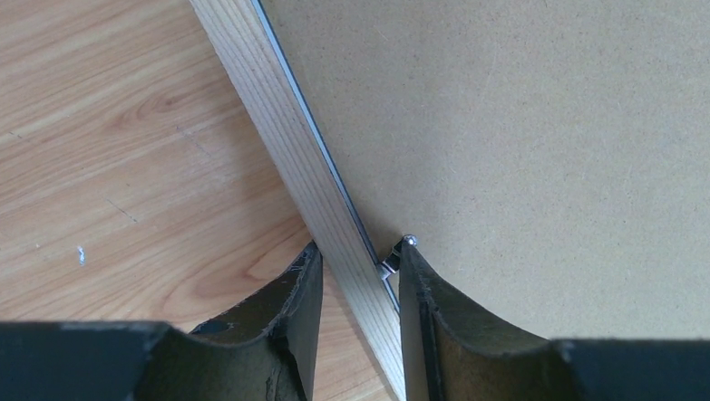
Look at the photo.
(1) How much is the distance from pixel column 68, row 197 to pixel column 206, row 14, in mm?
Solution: Best guess: 77 millimetres.
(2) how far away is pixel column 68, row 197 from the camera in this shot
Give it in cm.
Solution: It's roughly 13.3 centimetres from the lens.
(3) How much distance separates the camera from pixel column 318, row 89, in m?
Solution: 0.133 metres, roughly.
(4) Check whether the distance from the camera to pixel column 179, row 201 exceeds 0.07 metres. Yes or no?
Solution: yes
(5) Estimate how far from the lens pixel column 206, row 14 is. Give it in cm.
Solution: Looks like 11.6 centimetres.
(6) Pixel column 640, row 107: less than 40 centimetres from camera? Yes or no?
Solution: yes
